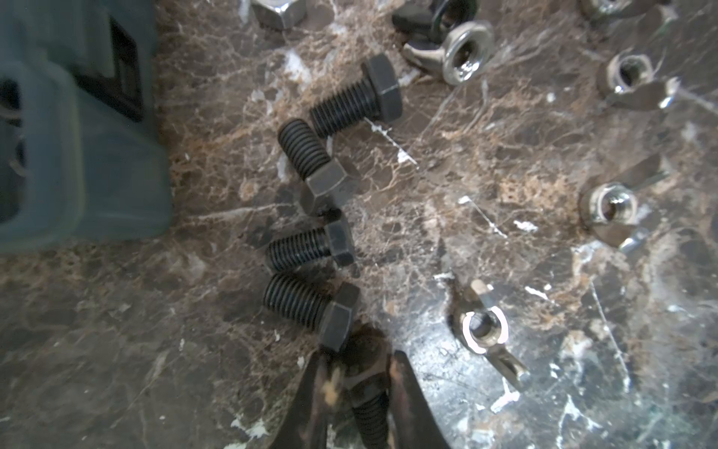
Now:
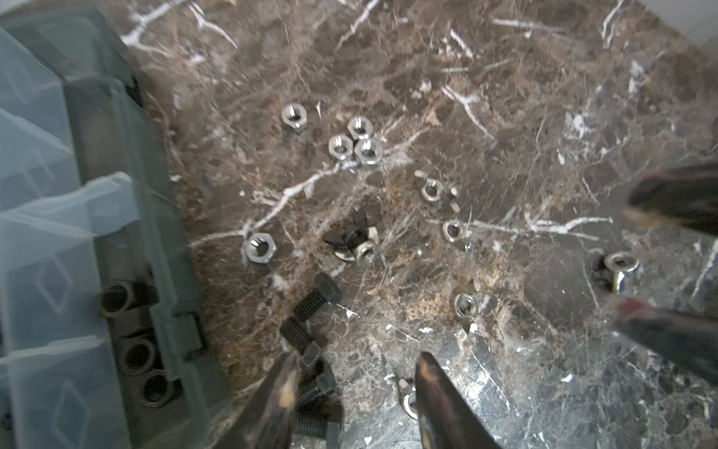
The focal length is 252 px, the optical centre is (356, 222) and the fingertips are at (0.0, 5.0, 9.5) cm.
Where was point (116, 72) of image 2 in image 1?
out of view
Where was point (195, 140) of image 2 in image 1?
out of view
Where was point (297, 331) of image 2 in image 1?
[308, 141]
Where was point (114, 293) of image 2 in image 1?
out of view
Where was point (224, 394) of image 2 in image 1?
[161, 205]
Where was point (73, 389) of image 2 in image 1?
out of view
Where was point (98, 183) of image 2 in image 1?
out of view
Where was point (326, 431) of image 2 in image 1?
[324, 317]
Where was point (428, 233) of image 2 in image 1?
[575, 71]
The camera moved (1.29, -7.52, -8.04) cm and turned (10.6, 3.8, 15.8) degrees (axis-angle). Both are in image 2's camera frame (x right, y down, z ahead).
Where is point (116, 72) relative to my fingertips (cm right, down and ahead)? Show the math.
Same point in image 1: out of view, so can't triangulate
Depth ~ 18.1 cm
Right of the camera ~ -17.3 cm
Down from the camera ~ -10.1 cm
From the fingertips = (right, down, depth) - fingertips = (-17.3, -10.1, 18.1) - (0.0, 5.0, 9.5) = (-17.3, -15.1, 8.6) cm
Between the fingers? no
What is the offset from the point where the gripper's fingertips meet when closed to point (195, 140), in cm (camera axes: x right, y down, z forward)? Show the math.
Same point in image 1: out of view, so can't triangulate
Depth ~ 22.0 cm
Right of the camera ~ -14.1 cm
Down from the camera ~ -6.7 cm
From the fingertips = (right, down, depth) - fingertips = (-14.1, -6.7, 22.0) - (0.0, 5.0, 9.5) = (-14.1, -11.7, 12.5) cm
Between the fingers? no
